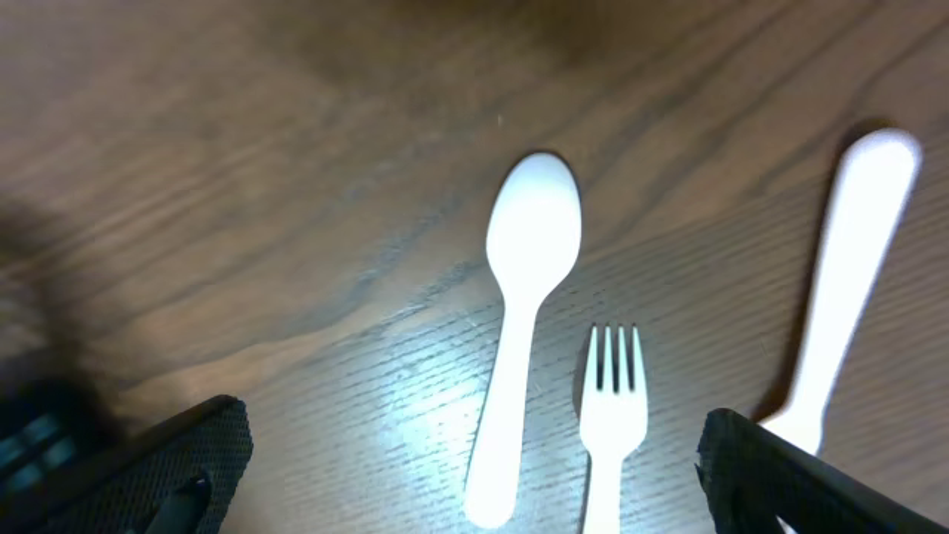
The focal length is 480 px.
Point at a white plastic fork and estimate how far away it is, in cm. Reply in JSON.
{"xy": [614, 408], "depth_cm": 18.6}
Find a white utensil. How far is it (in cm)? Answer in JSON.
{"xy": [536, 215], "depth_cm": 17.1}
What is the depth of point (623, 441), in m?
0.189
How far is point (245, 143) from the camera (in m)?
0.178
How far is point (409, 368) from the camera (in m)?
0.199
